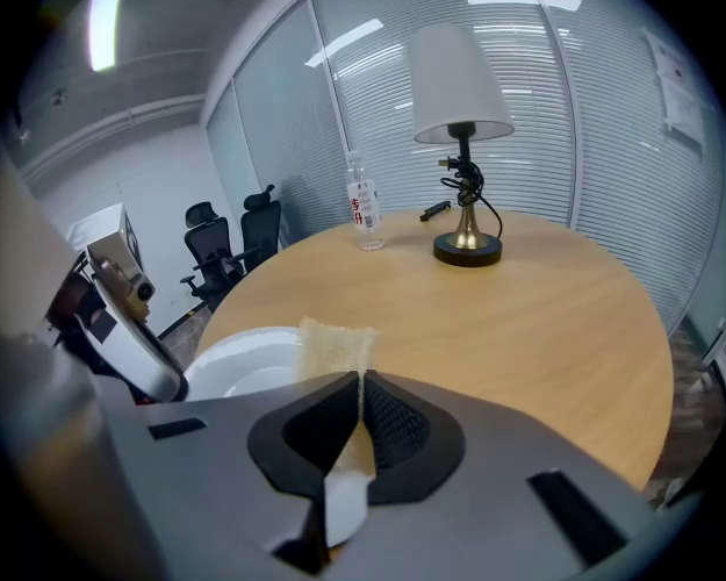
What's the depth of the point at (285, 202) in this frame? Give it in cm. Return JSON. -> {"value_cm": 137.1}
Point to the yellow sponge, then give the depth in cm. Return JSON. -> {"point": [336, 344], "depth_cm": 12.0}
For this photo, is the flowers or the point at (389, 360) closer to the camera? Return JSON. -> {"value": null}
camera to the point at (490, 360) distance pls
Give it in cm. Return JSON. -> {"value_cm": 13.5}
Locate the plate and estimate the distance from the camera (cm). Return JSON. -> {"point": [241, 353], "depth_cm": 20.0}
